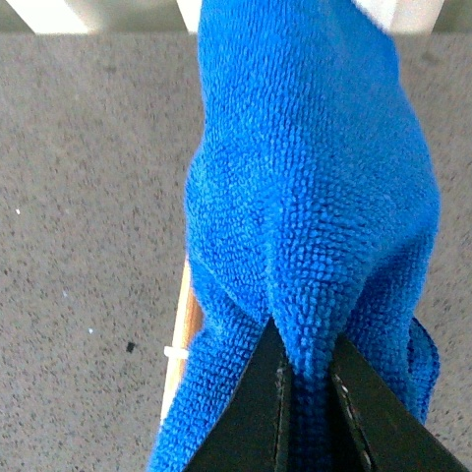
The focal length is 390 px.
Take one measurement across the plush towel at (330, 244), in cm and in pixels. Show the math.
Real size: about 7.5 cm
Edge pixels: (186, 228), (429, 256)
Size in the image = sqrt((429 - 186)^2 + (256 - 228)^2) = 245 px
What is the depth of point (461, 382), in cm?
26.3
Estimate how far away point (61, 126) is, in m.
0.360
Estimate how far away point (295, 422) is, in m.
0.073
